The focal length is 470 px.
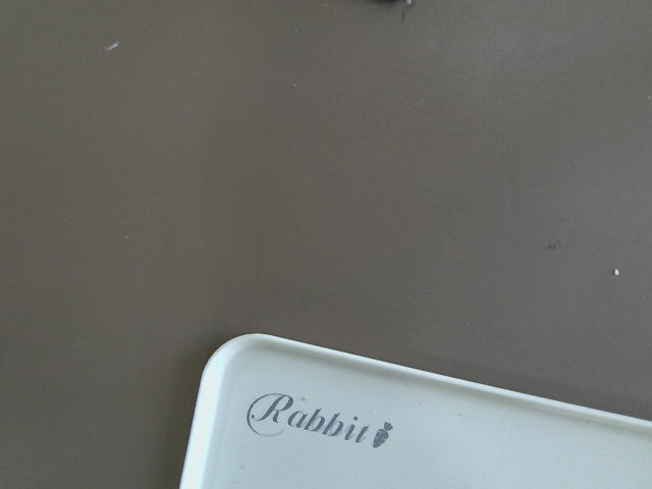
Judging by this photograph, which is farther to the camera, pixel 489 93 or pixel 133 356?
pixel 133 356

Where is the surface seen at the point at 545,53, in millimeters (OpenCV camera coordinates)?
(128, -112, 277)

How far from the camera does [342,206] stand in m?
0.289

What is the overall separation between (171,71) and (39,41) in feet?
0.321

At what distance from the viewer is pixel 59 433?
0.307 m

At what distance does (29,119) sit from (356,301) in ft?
0.818

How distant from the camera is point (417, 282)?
283 mm

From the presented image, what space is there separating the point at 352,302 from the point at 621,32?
0.730ft

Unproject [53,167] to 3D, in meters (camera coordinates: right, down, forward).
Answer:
(-0.182, -0.050, 0.312)

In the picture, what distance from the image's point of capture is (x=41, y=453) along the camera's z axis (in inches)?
12.13

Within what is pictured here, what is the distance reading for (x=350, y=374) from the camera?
0.283 metres

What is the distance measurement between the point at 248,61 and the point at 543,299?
23.1 cm

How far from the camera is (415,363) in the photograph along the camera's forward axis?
0.281m

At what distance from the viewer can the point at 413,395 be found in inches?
10.96

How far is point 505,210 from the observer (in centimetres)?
27.7

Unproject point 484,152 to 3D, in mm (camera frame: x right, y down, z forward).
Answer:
(93, -54, 280)

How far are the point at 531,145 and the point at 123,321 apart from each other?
0.275 m

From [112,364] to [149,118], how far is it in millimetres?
161

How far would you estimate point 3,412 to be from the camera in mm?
312

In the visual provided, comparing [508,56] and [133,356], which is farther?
[133,356]

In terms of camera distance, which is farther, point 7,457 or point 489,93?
point 7,457
